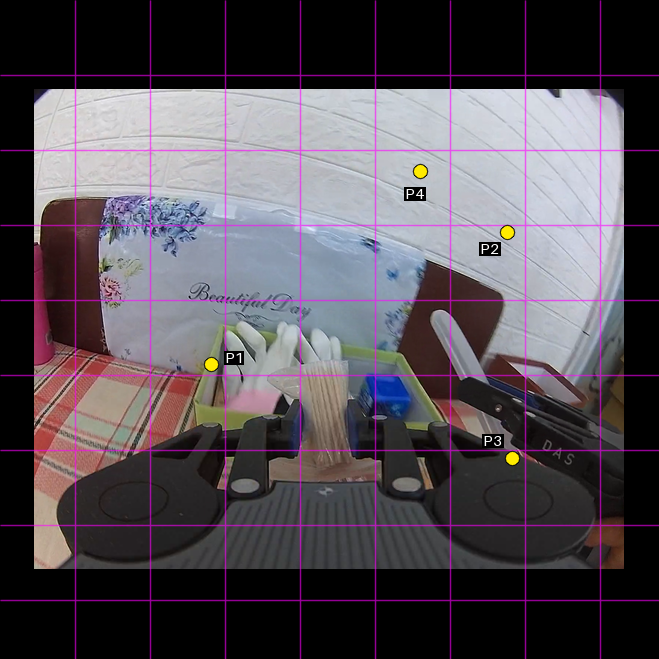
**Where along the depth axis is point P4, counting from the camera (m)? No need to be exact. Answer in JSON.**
{"answer_m": 0.33}

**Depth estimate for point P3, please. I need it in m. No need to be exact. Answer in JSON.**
{"answer_m": 0.06}

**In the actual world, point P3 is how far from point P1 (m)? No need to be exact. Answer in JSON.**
{"answer_m": 0.30}

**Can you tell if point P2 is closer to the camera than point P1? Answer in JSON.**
{"answer": false}

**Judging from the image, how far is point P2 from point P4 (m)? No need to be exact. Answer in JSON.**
{"answer_m": 0.21}

